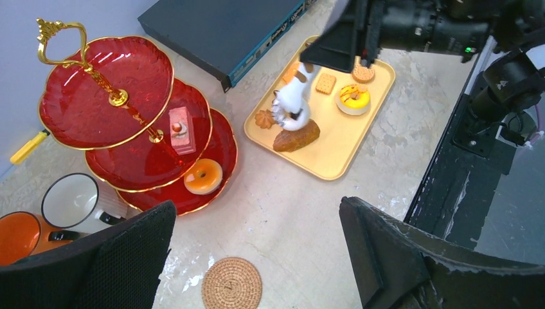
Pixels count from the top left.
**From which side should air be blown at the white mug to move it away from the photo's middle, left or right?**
right

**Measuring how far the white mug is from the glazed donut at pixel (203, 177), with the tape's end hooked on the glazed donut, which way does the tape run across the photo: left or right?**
left

